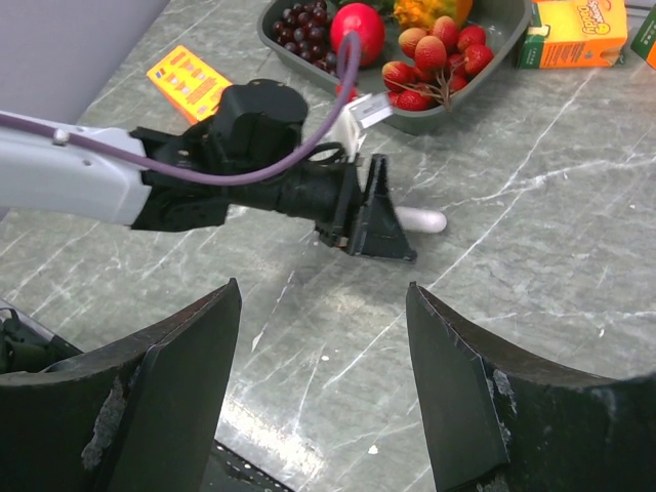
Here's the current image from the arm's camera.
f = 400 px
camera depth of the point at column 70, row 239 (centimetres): 60.4
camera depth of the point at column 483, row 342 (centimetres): 9.0
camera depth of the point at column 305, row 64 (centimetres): 55.4
